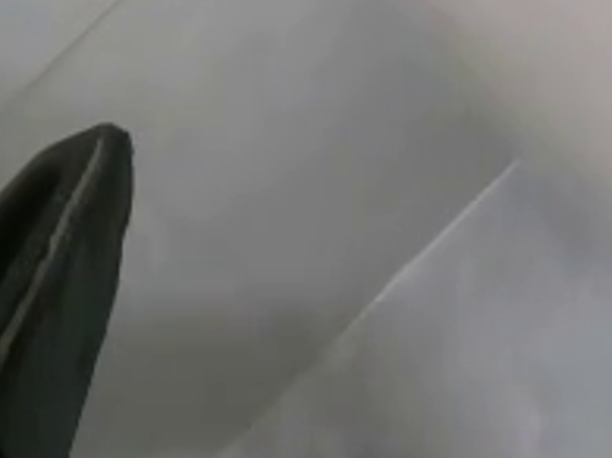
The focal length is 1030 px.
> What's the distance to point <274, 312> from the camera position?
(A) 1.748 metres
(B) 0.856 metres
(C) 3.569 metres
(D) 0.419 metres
(B) 0.856 metres
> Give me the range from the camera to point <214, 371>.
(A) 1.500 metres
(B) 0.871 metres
(B) 0.871 metres
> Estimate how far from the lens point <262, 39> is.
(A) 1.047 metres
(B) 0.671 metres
(B) 0.671 metres
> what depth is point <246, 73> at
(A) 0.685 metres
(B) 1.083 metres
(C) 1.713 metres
(A) 0.685 metres
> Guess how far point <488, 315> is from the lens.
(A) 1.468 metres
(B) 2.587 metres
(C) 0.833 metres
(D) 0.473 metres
(C) 0.833 metres
